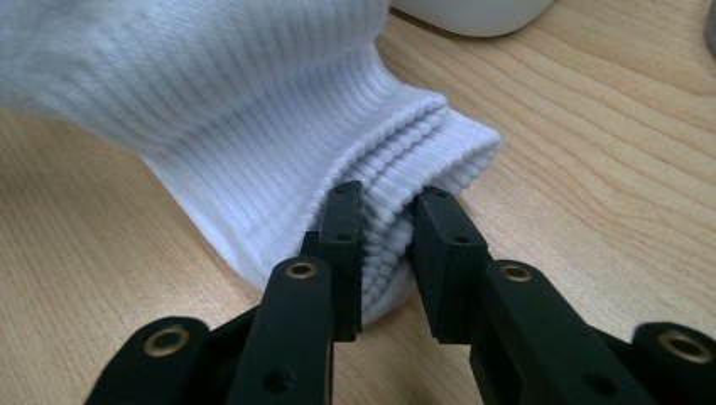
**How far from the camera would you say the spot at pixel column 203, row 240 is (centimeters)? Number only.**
11.9

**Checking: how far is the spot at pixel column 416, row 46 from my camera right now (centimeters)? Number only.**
15.3

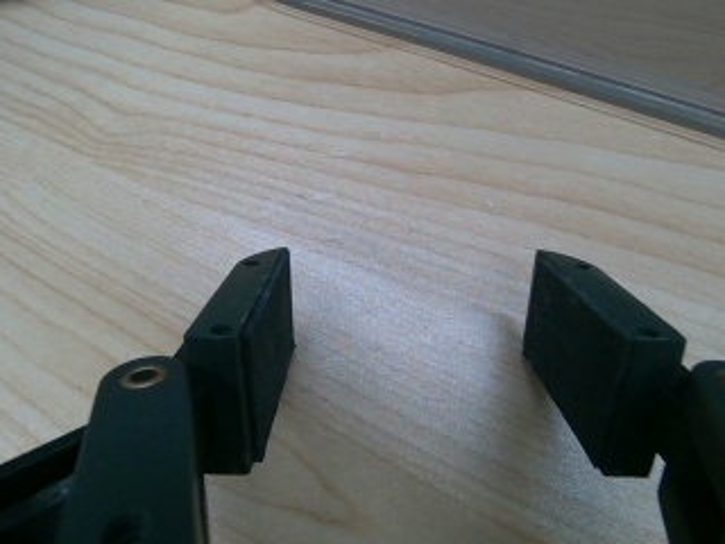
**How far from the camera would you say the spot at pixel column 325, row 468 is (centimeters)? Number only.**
9.4

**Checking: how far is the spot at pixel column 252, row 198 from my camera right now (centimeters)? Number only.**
12.6

